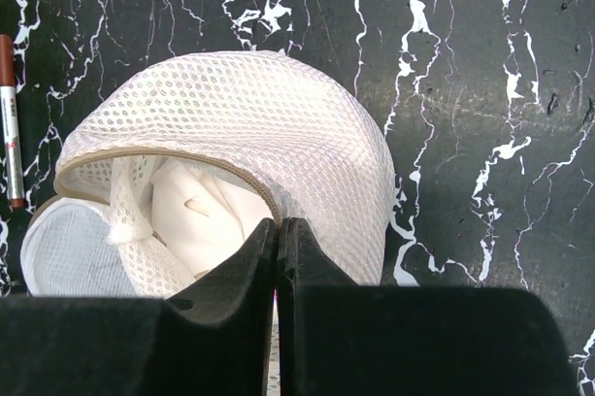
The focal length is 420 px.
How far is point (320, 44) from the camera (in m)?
0.282
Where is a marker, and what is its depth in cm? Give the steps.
Position in the image: (4, 48)
Edges: (2, 34), (16, 208)
Apparent span = √((16 - 2)² + (208 - 34)²) = 175 px
True span ≈ 14.3 cm
Distance = focal length × true span / apparent span = 420 × 14.3 / 175 = 34.3 cm
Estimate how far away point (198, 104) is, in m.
0.210
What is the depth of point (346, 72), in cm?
27.8
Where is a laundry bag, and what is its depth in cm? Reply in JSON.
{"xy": [229, 140], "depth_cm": 19.3}
